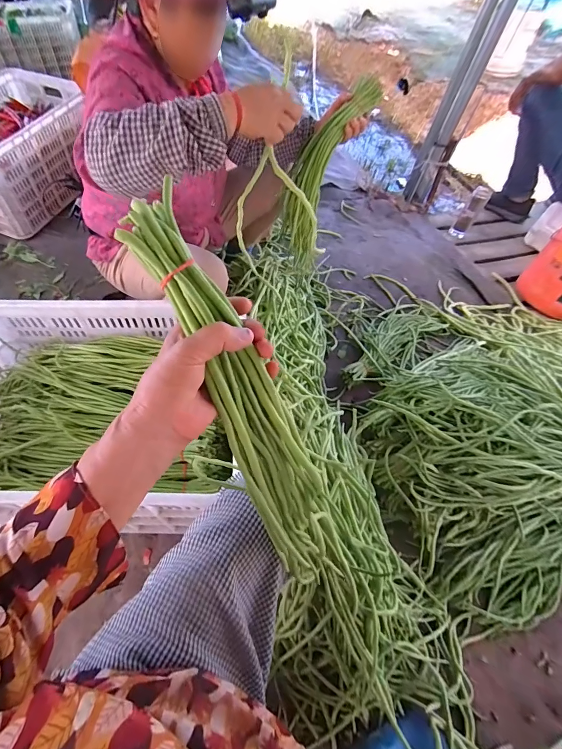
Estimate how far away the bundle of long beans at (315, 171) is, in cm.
92.0
